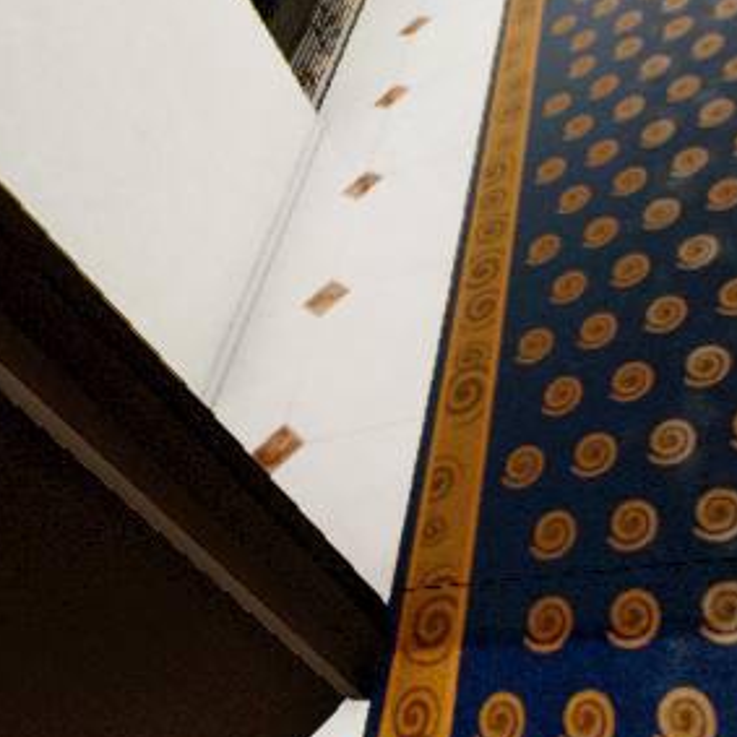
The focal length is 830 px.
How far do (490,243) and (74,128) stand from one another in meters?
1.45

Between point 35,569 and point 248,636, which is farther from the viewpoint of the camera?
point 248,636

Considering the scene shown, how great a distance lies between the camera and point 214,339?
322 cm

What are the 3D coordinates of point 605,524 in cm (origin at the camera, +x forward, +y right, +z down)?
(190, 54, 36)

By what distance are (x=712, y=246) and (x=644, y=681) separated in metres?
1.28

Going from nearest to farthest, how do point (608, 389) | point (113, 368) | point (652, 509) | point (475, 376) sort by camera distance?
point (113, 368) → point (652, 509) → point (608, 389) → point (475, 376)

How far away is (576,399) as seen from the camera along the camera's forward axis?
2.21m

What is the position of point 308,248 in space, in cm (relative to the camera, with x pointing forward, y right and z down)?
(359, -26, -49)

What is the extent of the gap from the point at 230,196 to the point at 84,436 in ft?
7.76

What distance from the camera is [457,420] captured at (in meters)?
2.38

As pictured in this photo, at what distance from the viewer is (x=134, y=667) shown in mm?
1543

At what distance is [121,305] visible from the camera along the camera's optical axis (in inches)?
111

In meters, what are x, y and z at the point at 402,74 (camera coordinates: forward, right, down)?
(4.39, 0.16, -1.47)

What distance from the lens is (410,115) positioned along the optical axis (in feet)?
13.1

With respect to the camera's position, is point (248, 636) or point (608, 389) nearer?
point (248, 636)

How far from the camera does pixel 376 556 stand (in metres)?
2.18

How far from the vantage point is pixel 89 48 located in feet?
9.79

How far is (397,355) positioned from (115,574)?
146 centimetres

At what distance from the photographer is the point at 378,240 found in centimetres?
334

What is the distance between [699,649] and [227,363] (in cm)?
210

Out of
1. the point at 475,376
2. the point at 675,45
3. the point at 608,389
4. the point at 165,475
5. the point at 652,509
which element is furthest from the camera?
the point at 675,45

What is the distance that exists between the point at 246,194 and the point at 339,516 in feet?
5.90

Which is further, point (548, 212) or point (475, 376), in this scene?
point (548, 212)
